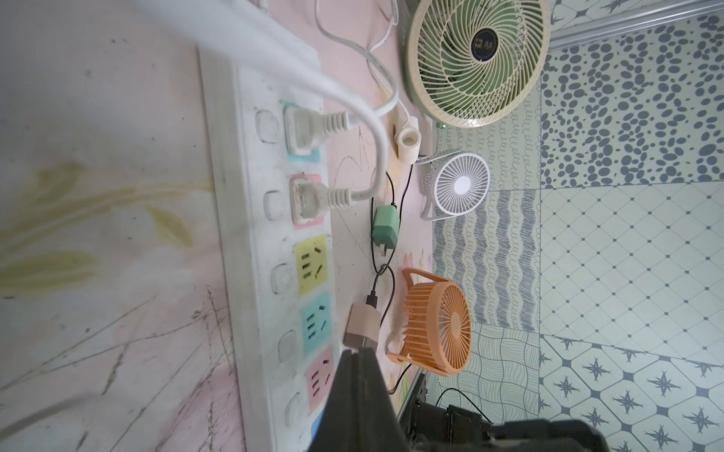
If I drew a straight line from pixel x=546, y=168 to pixel x=461, y=327, how long would it be?
[a] 0.123m
[b] 0.492m
[c] 0.246m
Answer: [b] 0.492m
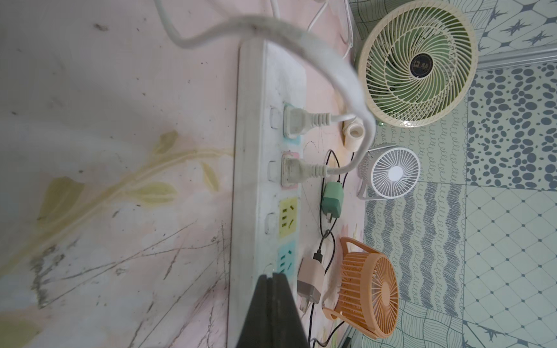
If I drew a straight line from pixel x=340, y=259 to pixel x=167, y=192, how long would it be?
[a] 0.186m
[b] 0.120m
[c] 0.444m
[d] 0.287m
Answer: [c] 0.444m
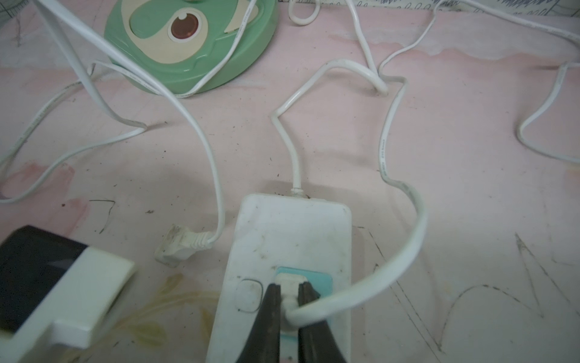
If I drew a straight line from pixel x=398, y=338 to pixel x=46, y=221, how long would it be?
[a] 0.291m
[b] 0.967m
[c] 0.530m
Answer: [a] 0.291m
